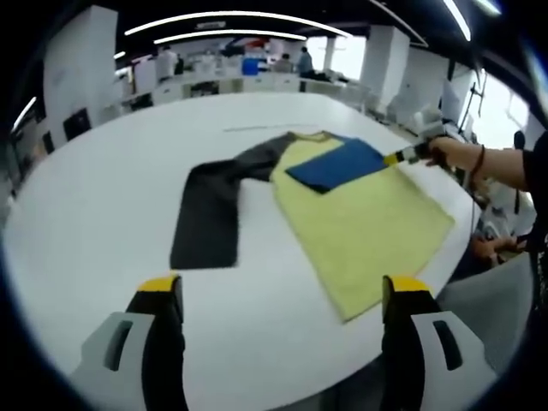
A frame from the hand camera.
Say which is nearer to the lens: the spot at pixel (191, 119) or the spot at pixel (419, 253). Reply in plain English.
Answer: Weighing the spot at pixel (191, 119) against the spot at pixel (419, 253) for camera distance, the nearer is the spot at pixel (419, 253).
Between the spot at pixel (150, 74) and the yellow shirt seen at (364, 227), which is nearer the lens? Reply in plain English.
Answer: Comparing the yellow shirt seen at (364, 227) with the spot at pixel (150, 74), the nearer to the camera is the yellow shirt seen at (364, 227).
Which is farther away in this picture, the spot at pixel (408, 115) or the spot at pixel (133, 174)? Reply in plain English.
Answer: Of the spot at pixel (408, 115) and the spot at pixel (133, 174), the more distant from the viewpoint is the spot at pixel (408, 115).
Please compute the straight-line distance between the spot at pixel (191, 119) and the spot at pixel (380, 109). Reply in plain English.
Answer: Straight-line distance, the spot at pixel (191, 119) to the spot at pixel (380, 109): 390.2cm.
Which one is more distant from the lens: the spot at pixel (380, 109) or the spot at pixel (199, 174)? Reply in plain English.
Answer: Between the spot at pixel (380, 109) and the spot at pixel (199, 174), the one lying at greater depth is the spot at pixel (380, 109).
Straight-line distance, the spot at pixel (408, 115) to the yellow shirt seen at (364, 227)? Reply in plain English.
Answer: The real-world distance between the spot at pixel (408, 115) and the yellow shirt seen at (364, 227) is approximately 445.5cm.
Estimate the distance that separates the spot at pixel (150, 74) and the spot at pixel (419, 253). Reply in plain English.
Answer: Measured in 3D, the distance from the spot at pixel (150, 74) to the spot at pixel (419, 253) is 266.4cm.
